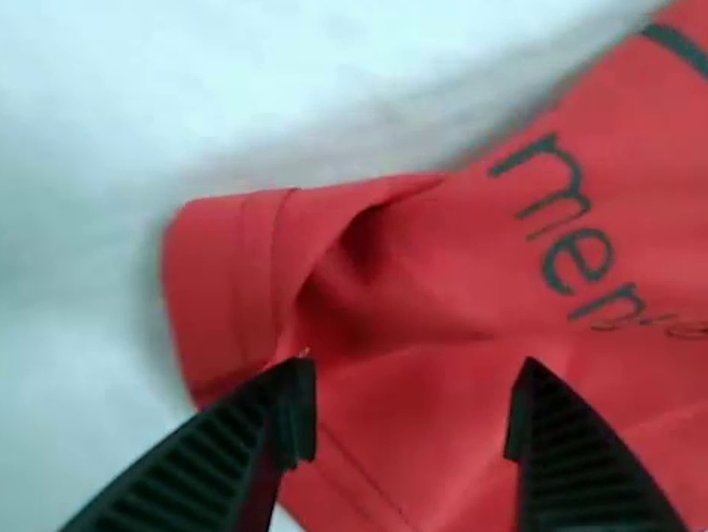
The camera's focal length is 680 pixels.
Prompt: In three-dimensional space, how far apart are point [316, 228] and point [231, 96]? I need it in millimetres.
Response: 27

Prompt: If I drew a straight line from point [382, 46] to point [295, 236], how long would it be? I need it in millimetres.
Response: 36

Prompt: How far into the scene is point [25, 163], counting from the camera? I need it in millimetres.
Response: 119

Prompt: Estimate how far from the lens point [78, 218] is. I need it in millimetres.
Response: 126

Prompt: Point [78, 218] is how far from point [25, 163]? I need it in millimetres.
Response: 13

Prompt: Report the depth value at point [684, 204]. I need it in millimetres.
Response: 138

